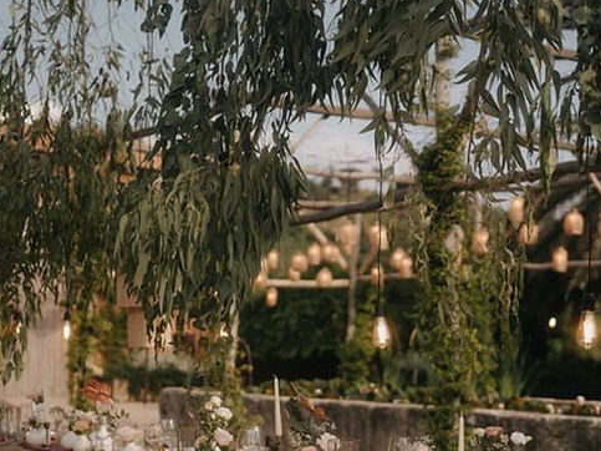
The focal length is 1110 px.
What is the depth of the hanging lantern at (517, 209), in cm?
1217.2
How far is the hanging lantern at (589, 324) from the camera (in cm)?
565.2
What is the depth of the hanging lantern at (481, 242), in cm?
1184.0
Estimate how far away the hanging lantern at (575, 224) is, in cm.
1225.0
